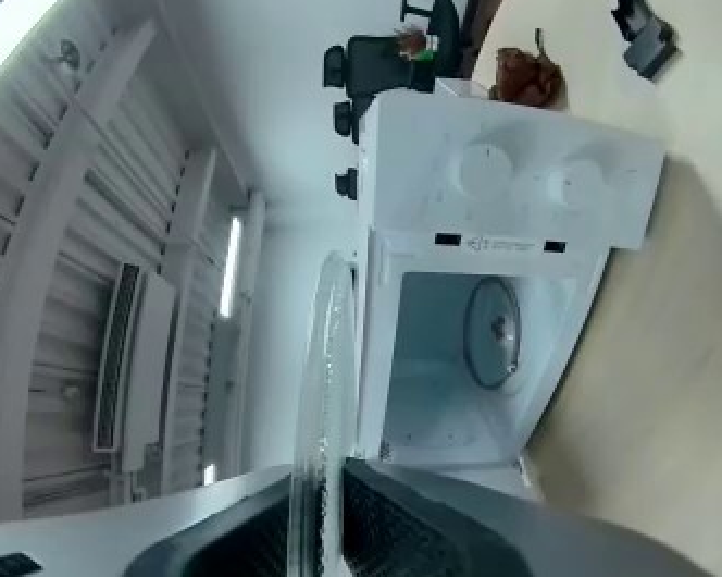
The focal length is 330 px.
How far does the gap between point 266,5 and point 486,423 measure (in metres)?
3.016

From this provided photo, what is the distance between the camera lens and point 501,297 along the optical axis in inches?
18.68

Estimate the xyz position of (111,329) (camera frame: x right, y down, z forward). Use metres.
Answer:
(-1.886, 0.301, 2.094)

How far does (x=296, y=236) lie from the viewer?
173.54 inches

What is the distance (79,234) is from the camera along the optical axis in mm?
1931

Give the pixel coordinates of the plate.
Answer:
(322, 469)

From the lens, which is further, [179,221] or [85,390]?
[179,221]

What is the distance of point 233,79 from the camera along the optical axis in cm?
269.4

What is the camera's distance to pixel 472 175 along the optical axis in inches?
8.15

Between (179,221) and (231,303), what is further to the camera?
(231,303)

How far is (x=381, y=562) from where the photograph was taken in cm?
7.8

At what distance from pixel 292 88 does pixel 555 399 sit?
3304 mm

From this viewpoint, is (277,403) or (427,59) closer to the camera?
(427,59)

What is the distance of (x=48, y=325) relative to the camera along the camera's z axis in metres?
1.651

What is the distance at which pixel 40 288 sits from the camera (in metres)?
1.334

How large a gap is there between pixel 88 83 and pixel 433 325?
9.238 feet

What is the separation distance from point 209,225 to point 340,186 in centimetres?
168.4

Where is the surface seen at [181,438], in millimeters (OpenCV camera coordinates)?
(-1999, 1681, 3163)
